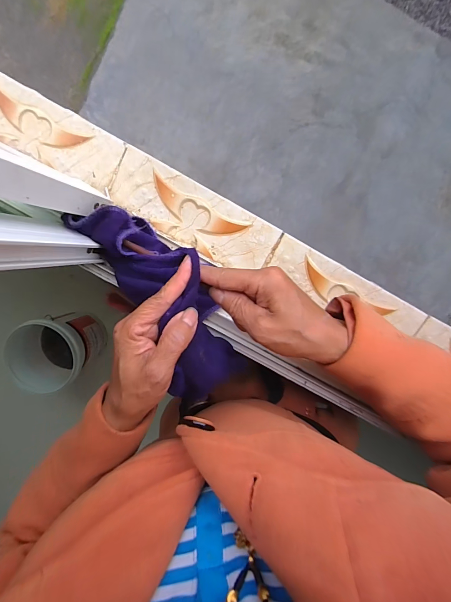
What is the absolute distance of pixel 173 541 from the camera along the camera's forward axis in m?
0.204

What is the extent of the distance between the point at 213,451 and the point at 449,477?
0.195m

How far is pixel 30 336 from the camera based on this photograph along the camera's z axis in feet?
4.401

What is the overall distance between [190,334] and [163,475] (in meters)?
0.120

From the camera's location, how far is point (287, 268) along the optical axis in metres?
0.351

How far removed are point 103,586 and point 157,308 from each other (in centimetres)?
17.7

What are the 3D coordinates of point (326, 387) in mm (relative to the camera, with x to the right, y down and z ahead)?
(122, 104, 360)

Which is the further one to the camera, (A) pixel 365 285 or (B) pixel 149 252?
(A) pixel 365 285

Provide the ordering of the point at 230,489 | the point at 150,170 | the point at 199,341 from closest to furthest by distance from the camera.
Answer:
the point at 230,489 < the point at 199,341 < the point at 150,170

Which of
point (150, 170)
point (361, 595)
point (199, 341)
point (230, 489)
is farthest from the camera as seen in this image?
point (150, 170)

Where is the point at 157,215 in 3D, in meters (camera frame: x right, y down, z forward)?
(-0.080, -0.099, 0.346)

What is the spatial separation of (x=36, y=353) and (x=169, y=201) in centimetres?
134.1

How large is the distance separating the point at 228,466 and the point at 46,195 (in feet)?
0.777

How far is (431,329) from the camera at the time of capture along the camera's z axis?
0.361 m

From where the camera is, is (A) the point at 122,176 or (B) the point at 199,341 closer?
(B) the point at 199,341

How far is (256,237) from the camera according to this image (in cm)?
34.5

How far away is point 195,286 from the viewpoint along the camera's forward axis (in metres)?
0.257

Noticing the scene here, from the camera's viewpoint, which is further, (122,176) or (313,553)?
(122,176)

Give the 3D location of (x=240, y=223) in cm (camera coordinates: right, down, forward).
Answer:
(1.8, -8.9, 34.2)

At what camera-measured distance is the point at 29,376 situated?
1.287 metres

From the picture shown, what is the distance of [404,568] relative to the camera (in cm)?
14.4

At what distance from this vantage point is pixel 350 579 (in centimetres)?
14.4

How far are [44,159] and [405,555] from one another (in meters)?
0.455
